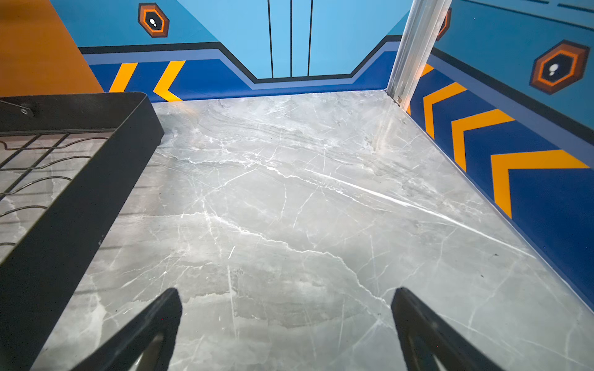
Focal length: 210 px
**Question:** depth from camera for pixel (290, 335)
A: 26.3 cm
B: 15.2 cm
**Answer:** B

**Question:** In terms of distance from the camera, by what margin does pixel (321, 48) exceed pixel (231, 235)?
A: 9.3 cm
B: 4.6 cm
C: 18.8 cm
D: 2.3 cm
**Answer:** C

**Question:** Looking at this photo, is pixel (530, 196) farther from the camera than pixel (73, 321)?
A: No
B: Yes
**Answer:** B

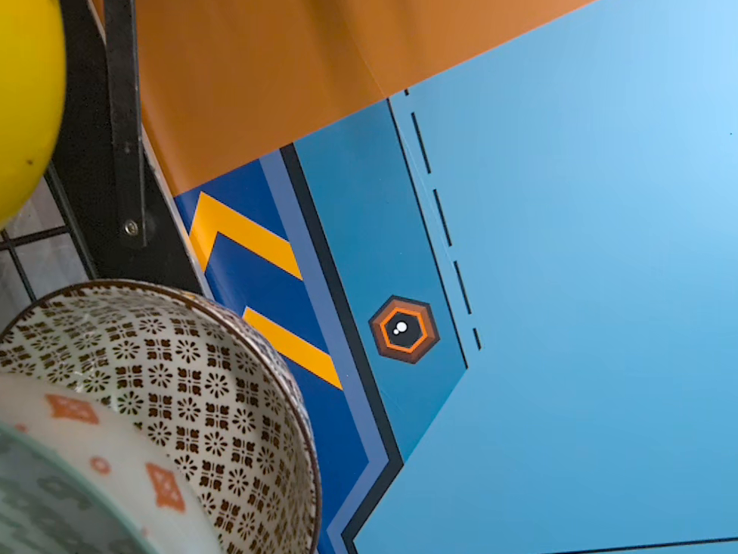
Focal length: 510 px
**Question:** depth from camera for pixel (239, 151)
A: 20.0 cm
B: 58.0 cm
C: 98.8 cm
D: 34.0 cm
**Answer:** D

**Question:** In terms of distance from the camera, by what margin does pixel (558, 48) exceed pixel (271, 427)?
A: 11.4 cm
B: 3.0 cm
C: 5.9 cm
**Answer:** A

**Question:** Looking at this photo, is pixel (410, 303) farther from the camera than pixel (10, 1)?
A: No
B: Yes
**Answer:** B

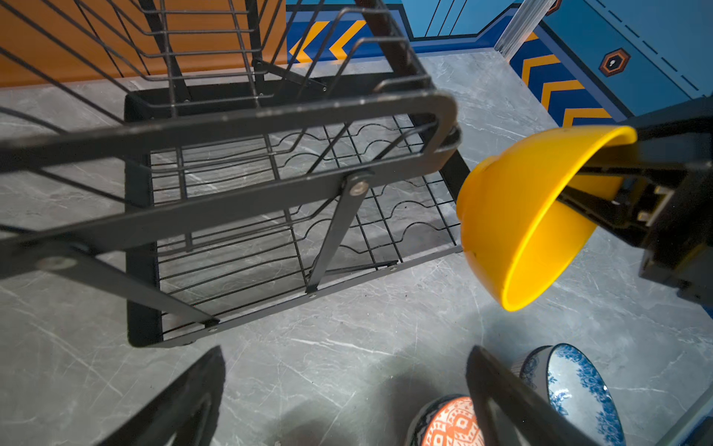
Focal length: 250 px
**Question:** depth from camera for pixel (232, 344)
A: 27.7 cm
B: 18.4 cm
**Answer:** A

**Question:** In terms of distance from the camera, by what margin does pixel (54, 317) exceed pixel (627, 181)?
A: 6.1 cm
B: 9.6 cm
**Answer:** B

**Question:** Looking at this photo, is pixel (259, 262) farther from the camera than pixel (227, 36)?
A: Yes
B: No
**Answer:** B

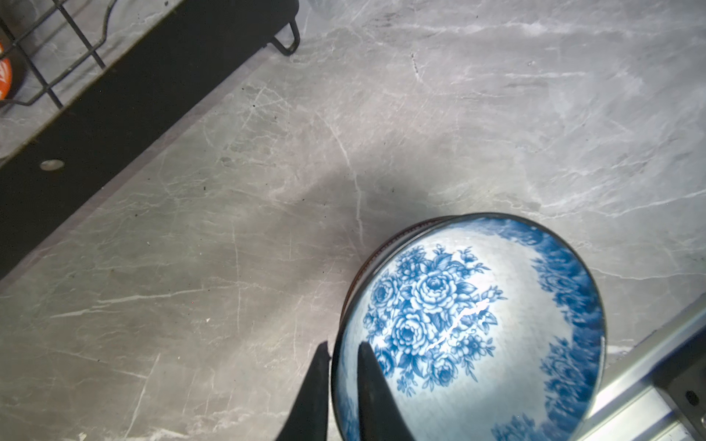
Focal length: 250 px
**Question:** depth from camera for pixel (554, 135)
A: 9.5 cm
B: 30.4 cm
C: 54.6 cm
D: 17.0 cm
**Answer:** D

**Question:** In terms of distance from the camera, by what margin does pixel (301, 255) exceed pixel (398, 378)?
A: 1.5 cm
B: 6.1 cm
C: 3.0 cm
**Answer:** B

